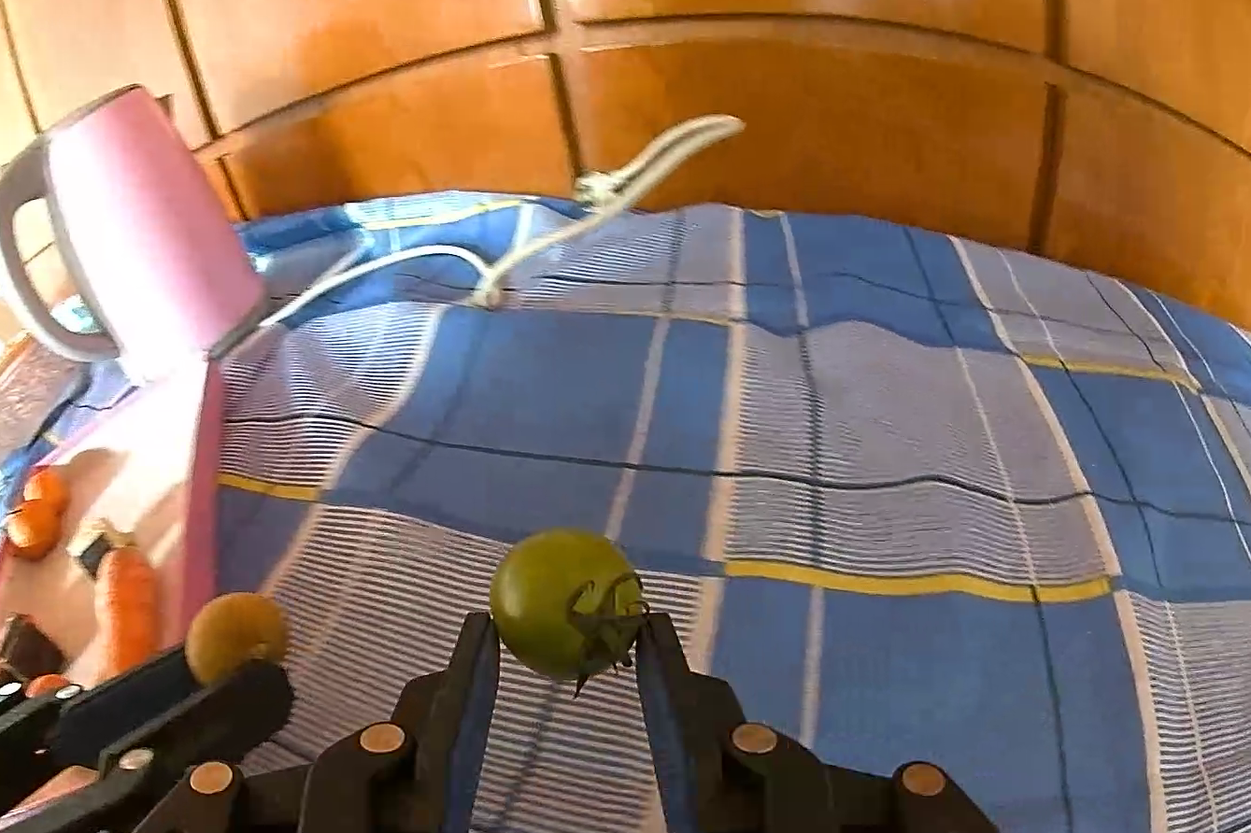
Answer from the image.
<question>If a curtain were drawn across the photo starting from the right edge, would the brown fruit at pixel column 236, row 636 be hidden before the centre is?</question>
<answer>No</answer>
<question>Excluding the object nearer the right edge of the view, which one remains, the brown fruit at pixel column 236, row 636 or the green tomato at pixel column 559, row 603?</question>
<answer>The brown fruit</answer>
